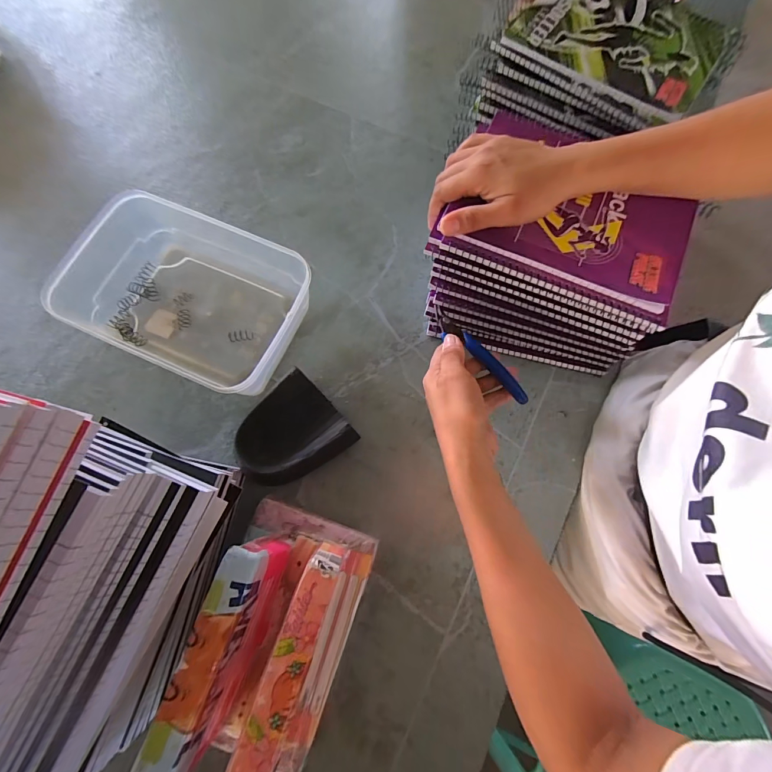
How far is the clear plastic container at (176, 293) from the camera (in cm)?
38.8
